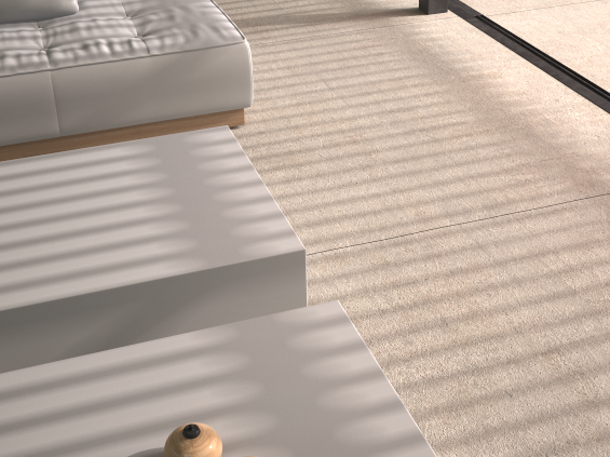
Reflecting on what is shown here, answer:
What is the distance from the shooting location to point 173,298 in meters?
2.65

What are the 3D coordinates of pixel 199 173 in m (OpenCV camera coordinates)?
(-0.35, -0.18, 3.13)

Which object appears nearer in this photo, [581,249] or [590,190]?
[581,249]

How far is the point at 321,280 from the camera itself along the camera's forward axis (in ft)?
9.92

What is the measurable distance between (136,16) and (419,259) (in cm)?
182

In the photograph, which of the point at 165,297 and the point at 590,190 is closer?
the point at 165,297

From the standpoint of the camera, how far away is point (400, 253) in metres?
3.14

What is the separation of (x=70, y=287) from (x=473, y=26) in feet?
10.3

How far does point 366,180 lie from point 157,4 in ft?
4.55

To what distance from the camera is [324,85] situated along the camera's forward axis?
4.39 meters

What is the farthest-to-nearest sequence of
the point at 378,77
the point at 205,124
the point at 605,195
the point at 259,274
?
the point at 378,77 → the point at 205,124 → the point at 605,195 → the point at 259,274

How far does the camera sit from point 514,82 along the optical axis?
4.36m

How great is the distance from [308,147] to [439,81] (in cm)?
90

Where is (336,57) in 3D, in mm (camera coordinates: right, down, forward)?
(156, -847, 4692)

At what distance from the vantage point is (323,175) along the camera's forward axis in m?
3.63

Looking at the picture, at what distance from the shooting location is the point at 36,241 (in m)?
2.79

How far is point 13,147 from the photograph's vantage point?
3729mm

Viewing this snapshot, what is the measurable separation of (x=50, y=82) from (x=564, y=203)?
1962 millimetres

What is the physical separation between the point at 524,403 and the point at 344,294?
67cm

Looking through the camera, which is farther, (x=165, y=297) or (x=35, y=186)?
(x=35, y=186)

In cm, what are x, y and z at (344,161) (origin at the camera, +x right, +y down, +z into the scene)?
(16, -26, 372)

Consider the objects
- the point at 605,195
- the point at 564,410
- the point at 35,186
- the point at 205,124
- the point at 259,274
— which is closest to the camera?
the point at 564,410

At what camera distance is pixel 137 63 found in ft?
12.1
